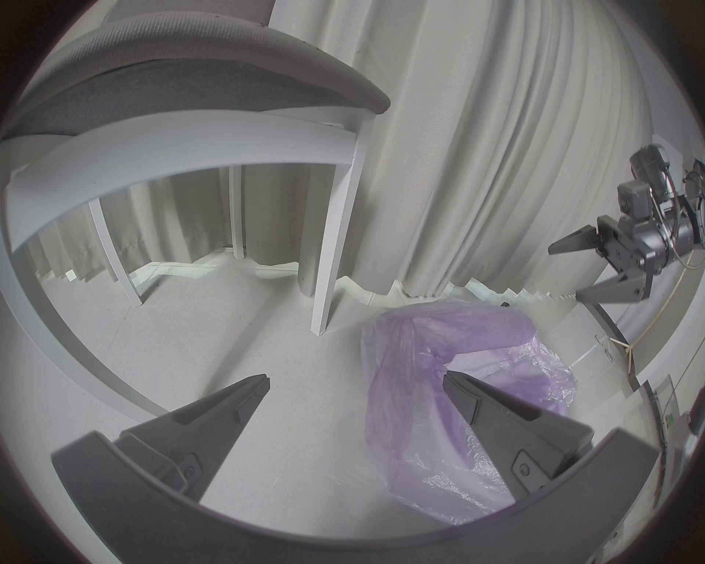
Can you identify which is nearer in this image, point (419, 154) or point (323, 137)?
point (323, 137)

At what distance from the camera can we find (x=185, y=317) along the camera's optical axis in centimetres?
36.7

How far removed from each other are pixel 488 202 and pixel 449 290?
40.8cm

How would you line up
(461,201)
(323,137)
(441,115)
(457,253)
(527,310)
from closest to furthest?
(323,137)
(441,115)
(461,201)
(457,253)
(527,310)

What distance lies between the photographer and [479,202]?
40.1 cm

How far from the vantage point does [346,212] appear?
0.26m

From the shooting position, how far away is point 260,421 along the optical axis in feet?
0.88

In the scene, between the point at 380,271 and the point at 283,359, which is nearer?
the point at 283,359

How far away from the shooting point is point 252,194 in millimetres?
421

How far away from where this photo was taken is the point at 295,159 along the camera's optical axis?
0.15 meters

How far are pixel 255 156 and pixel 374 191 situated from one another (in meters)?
0.36

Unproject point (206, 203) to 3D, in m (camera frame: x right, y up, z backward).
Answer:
(-0.408, 0.220, -0.427)

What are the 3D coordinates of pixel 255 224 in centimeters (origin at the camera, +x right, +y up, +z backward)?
(-26.0, 15.7, -46.4)

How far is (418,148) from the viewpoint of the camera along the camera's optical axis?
338 millimetres

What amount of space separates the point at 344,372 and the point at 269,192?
0.45 meters

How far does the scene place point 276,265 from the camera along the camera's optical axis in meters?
0.58

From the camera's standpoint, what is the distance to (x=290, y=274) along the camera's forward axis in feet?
1.91

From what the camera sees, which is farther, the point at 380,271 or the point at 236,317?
the point at 380,271

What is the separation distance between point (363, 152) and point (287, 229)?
1.102 feet

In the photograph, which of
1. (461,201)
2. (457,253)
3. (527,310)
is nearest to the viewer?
(461,201)

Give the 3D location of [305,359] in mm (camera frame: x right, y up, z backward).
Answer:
(-102, -162, -384)

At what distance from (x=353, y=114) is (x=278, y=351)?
429 millimetres

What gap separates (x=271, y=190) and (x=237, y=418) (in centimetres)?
47.0
